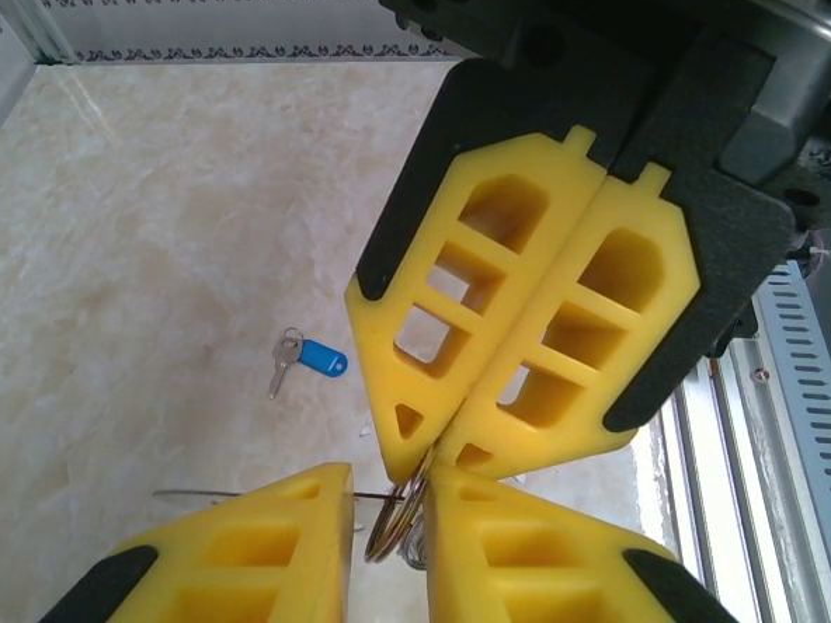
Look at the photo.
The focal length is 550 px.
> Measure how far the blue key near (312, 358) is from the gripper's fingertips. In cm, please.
Around 36.3 centimeters
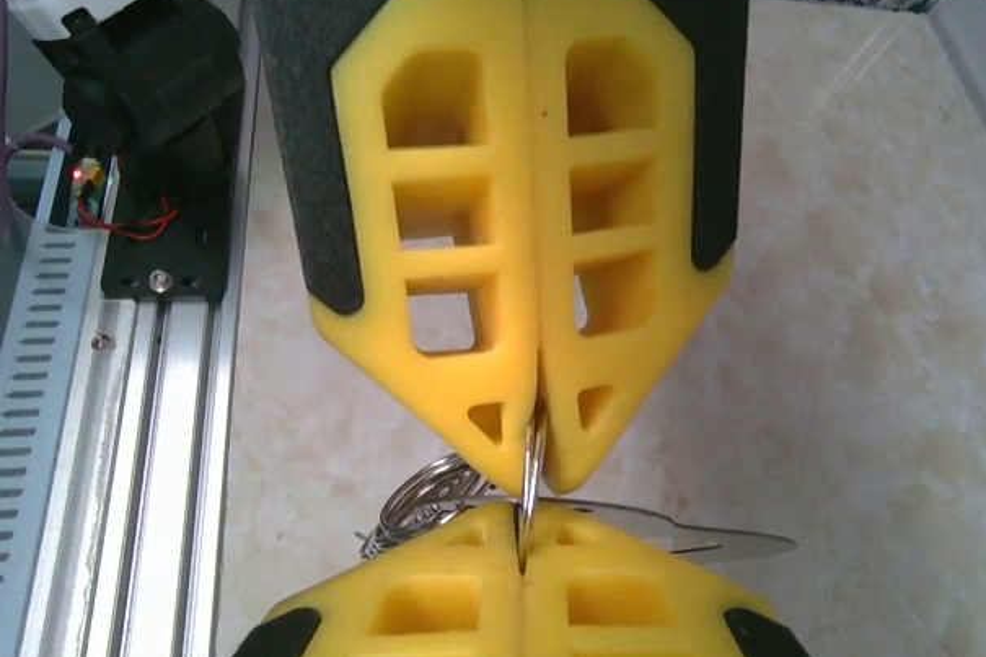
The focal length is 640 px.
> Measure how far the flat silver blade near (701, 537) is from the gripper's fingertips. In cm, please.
Around 36.0 centimeters
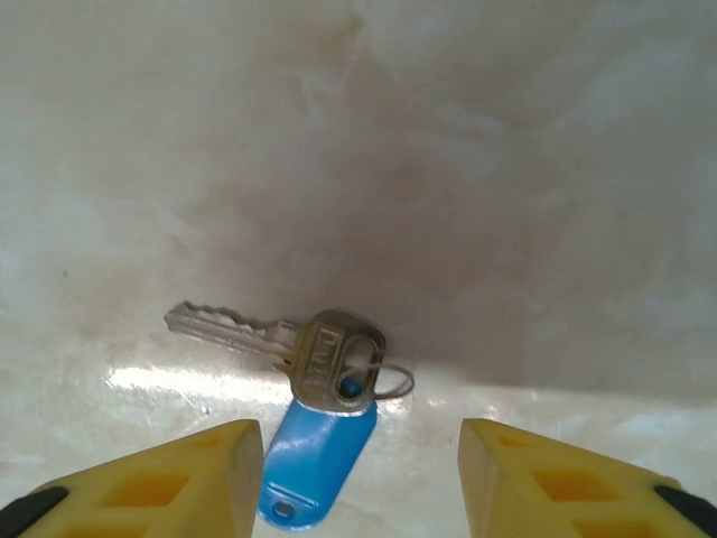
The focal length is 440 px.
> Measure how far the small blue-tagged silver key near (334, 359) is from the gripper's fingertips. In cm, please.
Around 2.0 centimeters
